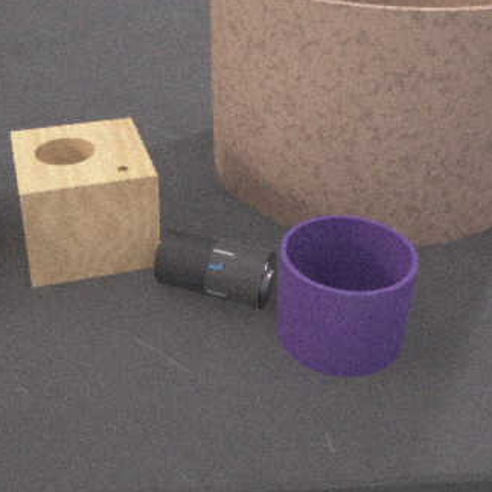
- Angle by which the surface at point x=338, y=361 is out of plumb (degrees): 2°
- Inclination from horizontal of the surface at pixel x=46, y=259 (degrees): 90°
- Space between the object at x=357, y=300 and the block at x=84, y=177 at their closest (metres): 0.064 m
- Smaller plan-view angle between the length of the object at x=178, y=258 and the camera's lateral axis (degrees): 19°
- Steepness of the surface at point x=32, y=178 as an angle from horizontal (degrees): 0°
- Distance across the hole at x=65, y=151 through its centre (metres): 0.028 m
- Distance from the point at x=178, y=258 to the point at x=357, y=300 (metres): 0.087 m
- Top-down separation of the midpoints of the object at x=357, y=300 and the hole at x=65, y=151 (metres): 0.142 m
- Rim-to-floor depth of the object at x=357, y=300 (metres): 0.038 m
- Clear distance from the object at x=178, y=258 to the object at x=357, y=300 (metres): 0.006 m
